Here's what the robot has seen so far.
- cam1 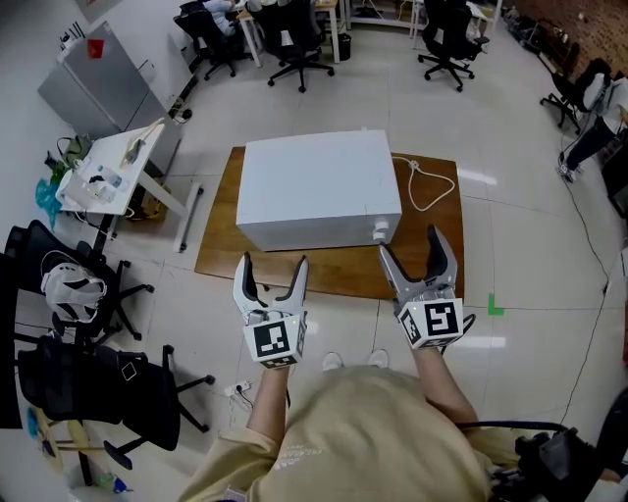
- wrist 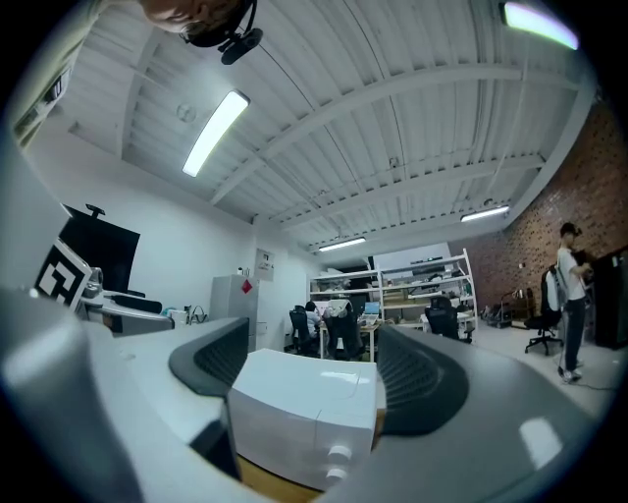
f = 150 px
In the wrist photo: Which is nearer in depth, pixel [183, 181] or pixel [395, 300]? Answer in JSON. {"result": "pixel [183, 181]"}
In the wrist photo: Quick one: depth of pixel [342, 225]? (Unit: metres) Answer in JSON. {"result_m": 3.9}
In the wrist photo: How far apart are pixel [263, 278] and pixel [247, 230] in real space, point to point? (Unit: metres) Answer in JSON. {"result_m": 1.2}
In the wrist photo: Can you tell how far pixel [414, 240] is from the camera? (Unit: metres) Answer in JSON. {"result_m": 3.7}
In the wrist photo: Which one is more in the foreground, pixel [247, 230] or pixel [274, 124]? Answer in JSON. {"result": "pixel [274, 124]"}
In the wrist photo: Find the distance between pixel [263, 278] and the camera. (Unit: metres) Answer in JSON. {"result_m": 3.1}
